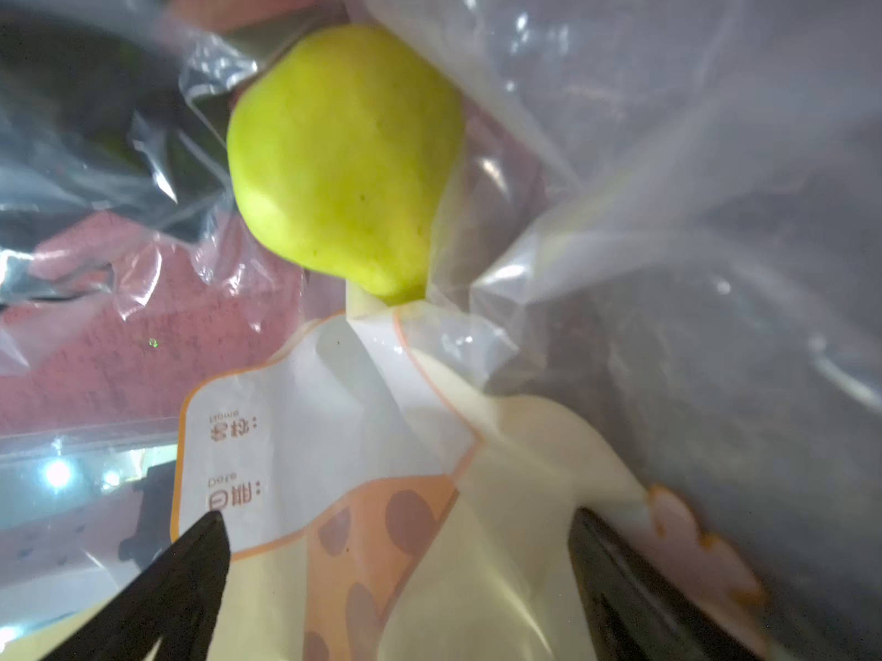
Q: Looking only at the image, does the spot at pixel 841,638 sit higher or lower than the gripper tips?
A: lower
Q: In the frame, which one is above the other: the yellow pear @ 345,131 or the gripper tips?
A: the yellow pear @ 345,131
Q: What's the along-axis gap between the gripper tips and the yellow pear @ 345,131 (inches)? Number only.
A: 1.9
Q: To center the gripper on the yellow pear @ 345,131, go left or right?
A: left
